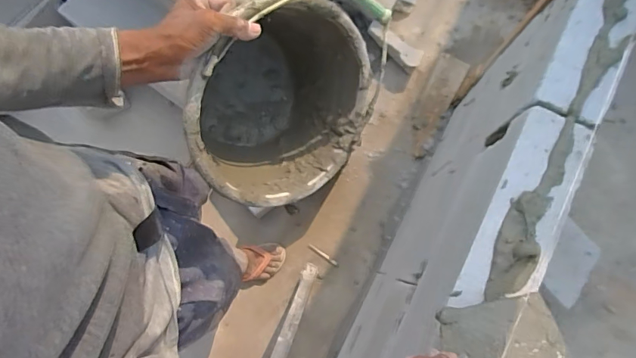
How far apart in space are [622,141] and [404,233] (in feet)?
2.838

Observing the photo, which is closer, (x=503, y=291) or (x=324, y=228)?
(x=503, y=291)

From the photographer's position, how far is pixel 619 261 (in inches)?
55.58

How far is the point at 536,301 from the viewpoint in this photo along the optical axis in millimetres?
532

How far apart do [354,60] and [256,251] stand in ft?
2.905

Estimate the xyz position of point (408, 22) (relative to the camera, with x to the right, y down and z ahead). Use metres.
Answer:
(0.330, -0.568, 1.549)

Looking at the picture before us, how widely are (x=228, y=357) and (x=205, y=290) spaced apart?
2.652ft

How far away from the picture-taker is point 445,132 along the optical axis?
1.406 meters

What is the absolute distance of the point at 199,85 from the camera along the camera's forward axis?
0.499 m

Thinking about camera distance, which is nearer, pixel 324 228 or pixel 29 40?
pixel 29 40

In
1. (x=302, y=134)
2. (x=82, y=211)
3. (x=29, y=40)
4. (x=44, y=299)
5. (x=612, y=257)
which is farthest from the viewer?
(x=612, y=257)

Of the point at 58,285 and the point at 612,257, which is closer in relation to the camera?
the point at 58,285

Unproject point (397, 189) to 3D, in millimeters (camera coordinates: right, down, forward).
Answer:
(268, 35, 1449)

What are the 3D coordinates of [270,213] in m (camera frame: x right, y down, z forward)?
(-0.161, 0.115, 1.463)

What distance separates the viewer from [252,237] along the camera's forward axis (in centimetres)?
143.3

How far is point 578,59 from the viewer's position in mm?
626

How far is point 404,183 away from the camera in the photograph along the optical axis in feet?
4.759

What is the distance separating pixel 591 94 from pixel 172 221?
64.4 cm

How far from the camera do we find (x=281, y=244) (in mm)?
1421

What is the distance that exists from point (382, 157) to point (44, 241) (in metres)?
1.246

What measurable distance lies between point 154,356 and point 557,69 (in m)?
0.665

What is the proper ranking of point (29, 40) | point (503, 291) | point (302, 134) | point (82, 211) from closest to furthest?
point (82, 211) < point (29, 40) < point (503, 291) < point (302, 134)

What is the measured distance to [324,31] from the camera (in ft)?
1.990
